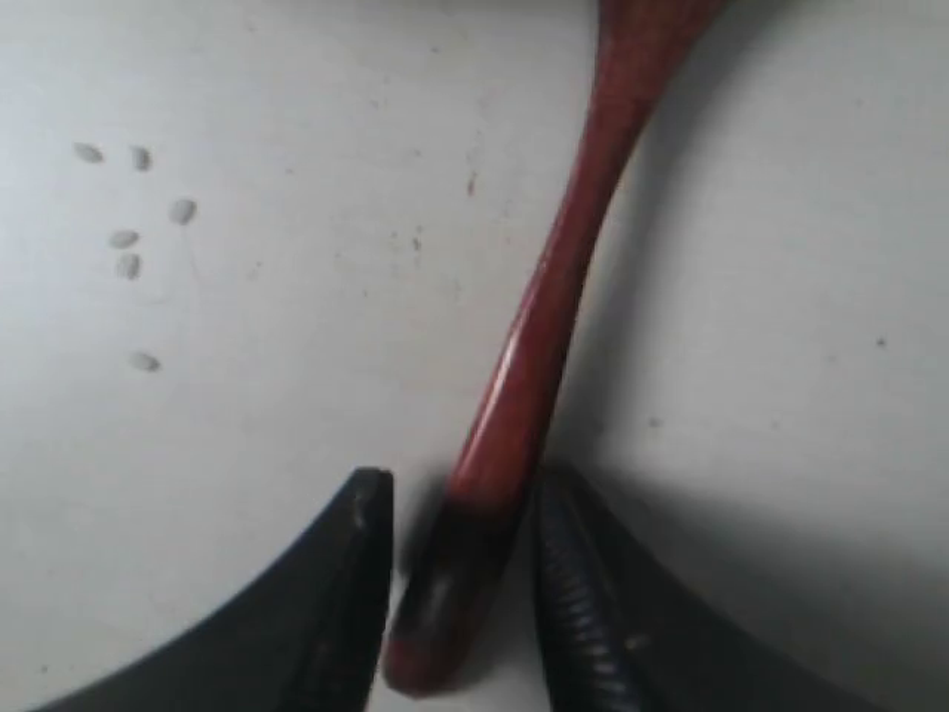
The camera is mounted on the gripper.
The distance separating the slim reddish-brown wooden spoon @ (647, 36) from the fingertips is 0.082 metres.
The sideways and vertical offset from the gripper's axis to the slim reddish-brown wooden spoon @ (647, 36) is 0.028 metres to the right and 0.074 metres up.
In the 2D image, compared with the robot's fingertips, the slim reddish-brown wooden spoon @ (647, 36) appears higher.
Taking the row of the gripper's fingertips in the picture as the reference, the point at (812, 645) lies below it.
